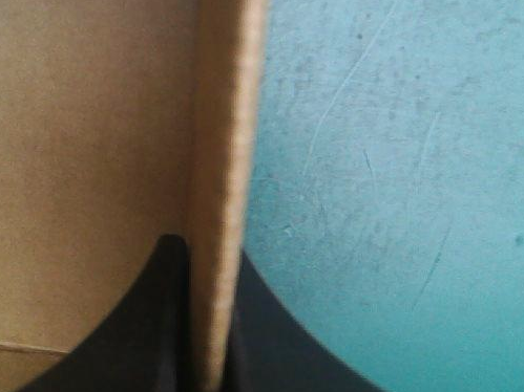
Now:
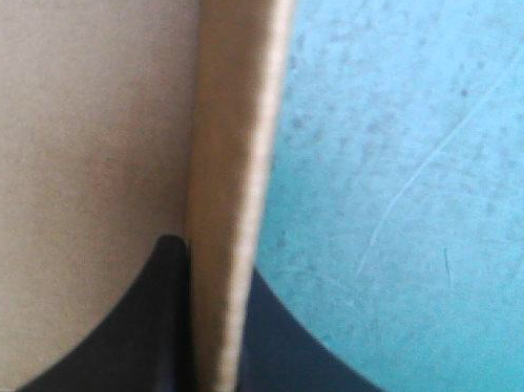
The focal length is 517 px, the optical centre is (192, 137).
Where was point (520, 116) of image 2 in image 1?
[402, 48]
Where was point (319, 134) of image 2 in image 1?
[264, 78]
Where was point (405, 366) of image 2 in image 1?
[350, 240]
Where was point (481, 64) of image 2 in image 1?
[368, 15]
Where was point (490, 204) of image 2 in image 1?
[392, 113]
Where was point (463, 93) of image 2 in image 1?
[359, 36]
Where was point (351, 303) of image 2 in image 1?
[303, 197]
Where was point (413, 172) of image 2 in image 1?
[333, 97]
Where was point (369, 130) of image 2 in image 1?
[298, 71]
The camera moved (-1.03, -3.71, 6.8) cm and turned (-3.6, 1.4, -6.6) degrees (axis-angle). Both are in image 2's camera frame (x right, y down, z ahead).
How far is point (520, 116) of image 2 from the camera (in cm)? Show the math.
Match in image 1: (402, 48)
Lens distortion: small
Without the rotation = (402, 48) rotated by (3.6, -1.4, 6.6) degrees = (400, 39)
Shift in x = 400 - 520 = -120 px
Pixels from centre = 400 - 192 = 208 px
Depth = (focal length * move right - pixels from centre * move ahead) / shift = (517 * (-1.03) - 208 * 6.8) / (-120) = (-532.51 - 1414.4) / (-120) = -1946.91 / (-120) = 16.2 cm
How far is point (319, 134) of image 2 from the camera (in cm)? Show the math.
Match in image 1: (264, 78)
Lens distortion: small
Without the rotation = (264, 78) rotated by (3.6, -1.4, 6.6) degrees = (260, 53)
Shift in y = 53 - 134 = -81 px
Pixels from centre = 53 - 137 = -84 px
Depth = (focal length * move down - pixels from centre * move ahead) / shift = (517 * (-3.71) - (-84) * 6.8) / (-81) = (-1918.07 - (-571.2)) / (-81) = -1346.87 / (-81) = 16.6 cm
